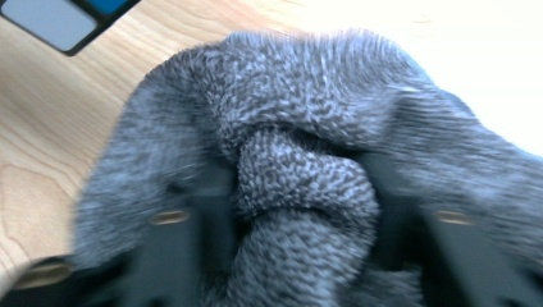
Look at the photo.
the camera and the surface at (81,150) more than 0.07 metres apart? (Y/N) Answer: Y
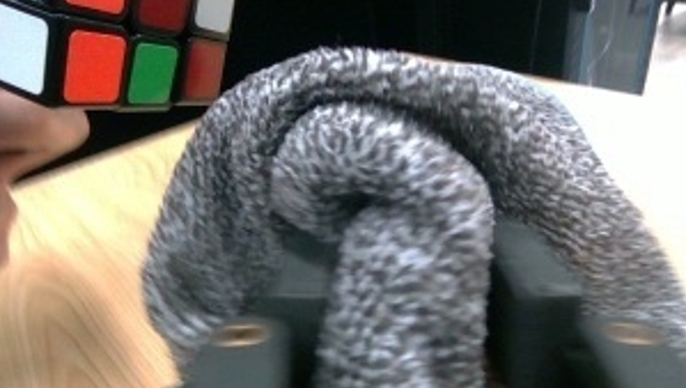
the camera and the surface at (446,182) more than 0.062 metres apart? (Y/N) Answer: Y
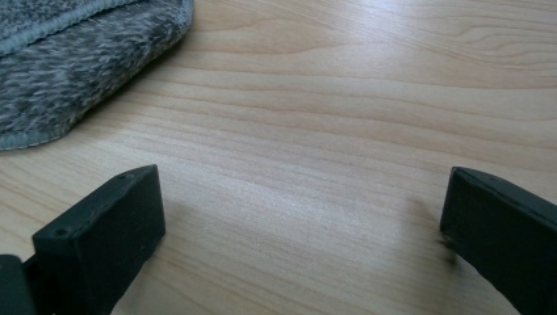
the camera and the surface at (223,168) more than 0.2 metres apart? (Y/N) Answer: N
